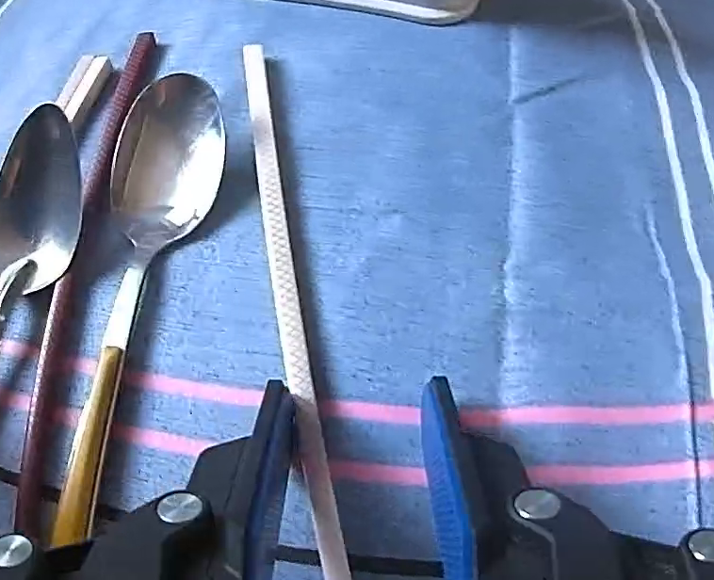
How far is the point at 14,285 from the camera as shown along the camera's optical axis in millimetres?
149

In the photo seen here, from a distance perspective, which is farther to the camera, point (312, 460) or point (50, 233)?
point (50, 233)

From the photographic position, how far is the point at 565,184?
161mm

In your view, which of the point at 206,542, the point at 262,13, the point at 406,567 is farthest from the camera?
the point at 262,13

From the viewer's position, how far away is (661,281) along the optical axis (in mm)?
143

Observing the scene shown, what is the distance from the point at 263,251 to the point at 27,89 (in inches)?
5.51

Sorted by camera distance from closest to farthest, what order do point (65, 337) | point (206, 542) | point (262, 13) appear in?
point (206, 542) → point (65, 337) → point (262, 13)

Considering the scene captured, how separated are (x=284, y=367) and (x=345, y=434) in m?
0.022

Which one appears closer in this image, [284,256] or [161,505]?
[161,505]

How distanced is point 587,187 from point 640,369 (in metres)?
0.058

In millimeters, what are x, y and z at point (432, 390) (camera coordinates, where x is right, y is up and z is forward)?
(15, -21, 117)

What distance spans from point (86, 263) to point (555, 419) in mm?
135

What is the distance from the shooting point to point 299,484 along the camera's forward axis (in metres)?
0.126

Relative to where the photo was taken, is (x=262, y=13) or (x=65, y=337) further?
(x=262, y=13)

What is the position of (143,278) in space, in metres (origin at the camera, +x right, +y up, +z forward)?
(-0.059, 0.003, 0.154)

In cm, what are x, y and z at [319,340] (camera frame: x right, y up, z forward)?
(-0.9, -1.2, 14.3)

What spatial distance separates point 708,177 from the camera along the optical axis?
0.158 m

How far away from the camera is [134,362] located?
0.143 meters

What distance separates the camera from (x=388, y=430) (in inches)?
5.15

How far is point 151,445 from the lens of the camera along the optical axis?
0.132m

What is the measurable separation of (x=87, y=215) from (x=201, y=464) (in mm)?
107

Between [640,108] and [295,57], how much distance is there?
0.406 ft

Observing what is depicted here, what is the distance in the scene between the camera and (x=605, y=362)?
134 mm
